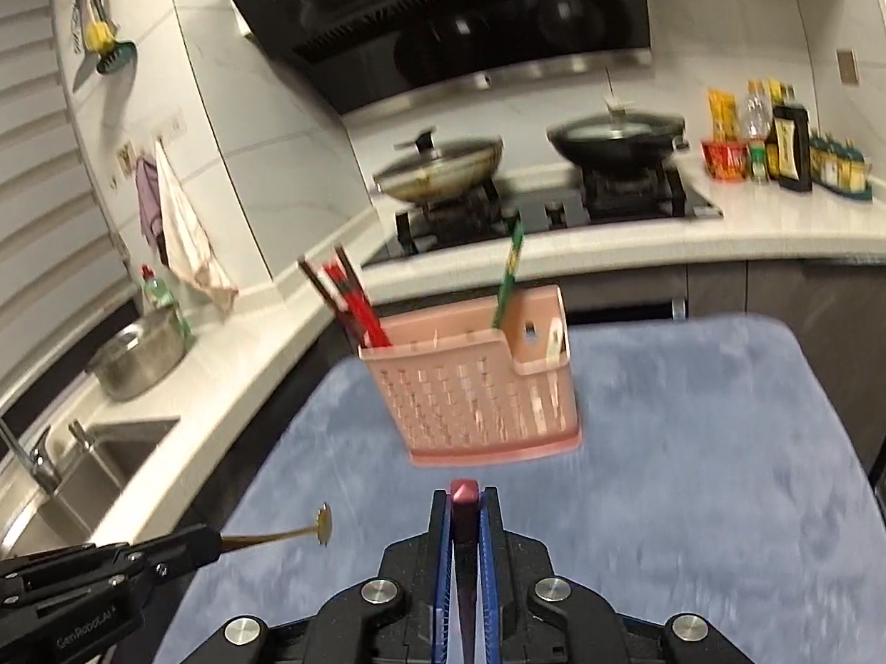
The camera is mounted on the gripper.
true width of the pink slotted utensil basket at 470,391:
176 millimeters
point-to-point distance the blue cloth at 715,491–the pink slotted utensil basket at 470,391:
241 millimeters
